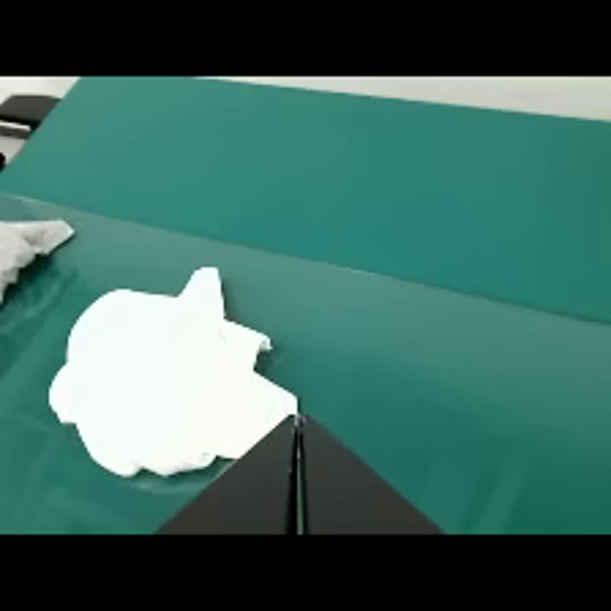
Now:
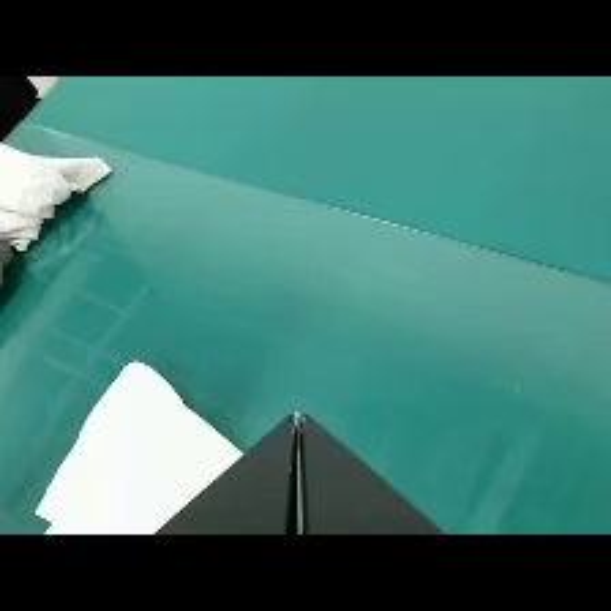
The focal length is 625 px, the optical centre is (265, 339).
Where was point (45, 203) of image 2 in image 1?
[8, 267]
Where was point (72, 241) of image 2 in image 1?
[37, 303]
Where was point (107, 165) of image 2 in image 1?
[71, 227]
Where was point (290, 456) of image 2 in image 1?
on the gripper
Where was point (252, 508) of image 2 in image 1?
on the gripper
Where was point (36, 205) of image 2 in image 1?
[1, 270]
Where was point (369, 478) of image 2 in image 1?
on the gripper
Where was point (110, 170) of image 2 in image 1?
[73, 232]
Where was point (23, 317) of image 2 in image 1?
out of view
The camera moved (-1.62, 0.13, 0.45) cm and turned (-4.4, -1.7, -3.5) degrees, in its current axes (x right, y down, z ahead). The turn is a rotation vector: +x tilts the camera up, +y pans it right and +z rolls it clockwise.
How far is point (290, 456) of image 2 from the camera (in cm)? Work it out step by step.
Same point in image 1: it moves with the camera, so can't triangulate
Estimated depth ≈ 14.1 cm
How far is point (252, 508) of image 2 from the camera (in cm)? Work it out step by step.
Same point in image 1: it moves with the camera, so can't triangulate
Estimated depth ≈ 11.2 cm
